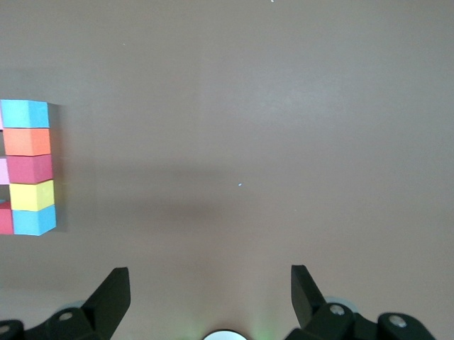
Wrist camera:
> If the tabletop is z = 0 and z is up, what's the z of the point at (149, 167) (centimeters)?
Its height is 0.0 cm.
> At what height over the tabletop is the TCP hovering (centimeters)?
I'd estimate 48.7 cm.
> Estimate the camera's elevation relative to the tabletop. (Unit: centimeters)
It's 63.8 cm up.
